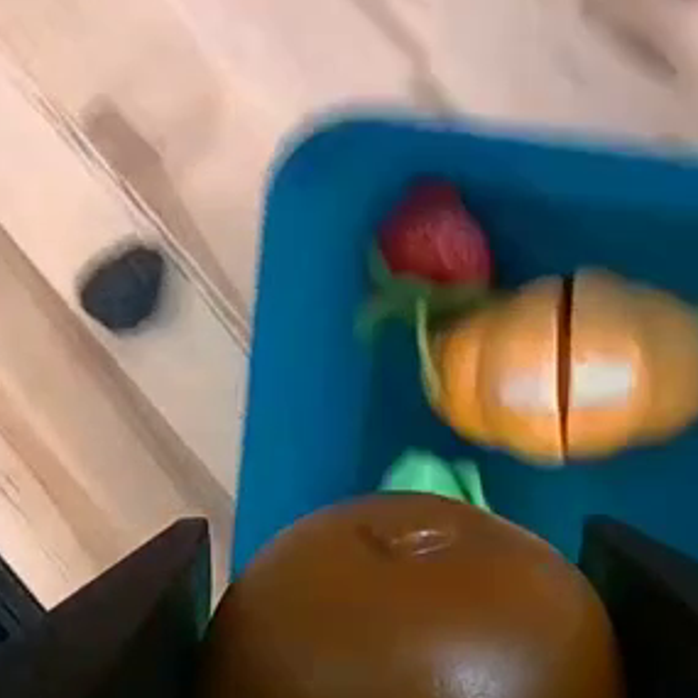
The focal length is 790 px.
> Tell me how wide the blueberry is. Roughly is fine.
3 cm
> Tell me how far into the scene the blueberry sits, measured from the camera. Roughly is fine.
23 cm
